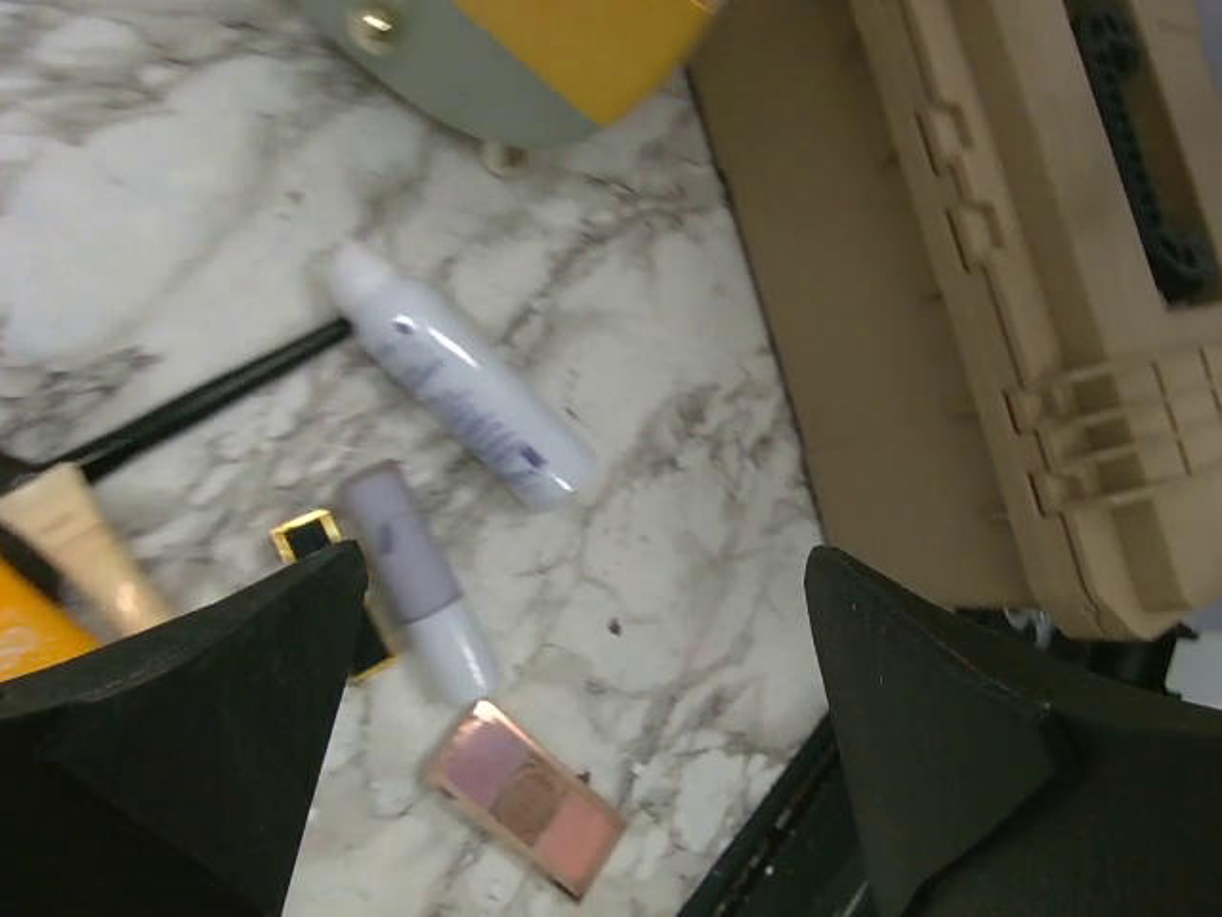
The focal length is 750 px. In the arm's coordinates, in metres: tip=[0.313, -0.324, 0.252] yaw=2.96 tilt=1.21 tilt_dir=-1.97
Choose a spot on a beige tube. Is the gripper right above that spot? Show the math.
Beige tube: at (52, 511)
Where the gripper would land: (352, 628)
Gap right in the image ≈ -0.120 m
Gap up in the image ≈ 0.039 m
Image right, in the arm's axes = (cos(yaw), sin(yaw)) = (cos(2.96), sin(2.96)) = (-0.984, 0.181)
Image up, in the arm's axes = (-sin(yaw), cos(yaw)) = (-0.181, -0.984)
Move = gap right × image right + gap up × image up = -0.120 × (-0.984, 0.181) + 0.039 × (-0.181, -0.984) = (0.111, -0.060) m
Target = tip + move = (0.313, -0.324) + (0.111, -0.060) = (0.424, -0.384) m
Distance to move = √(0.111² + (-0.060)²) = 0.126 m
Lined up (within 0.02 m)? 0.126 ≥ 0.02, so no
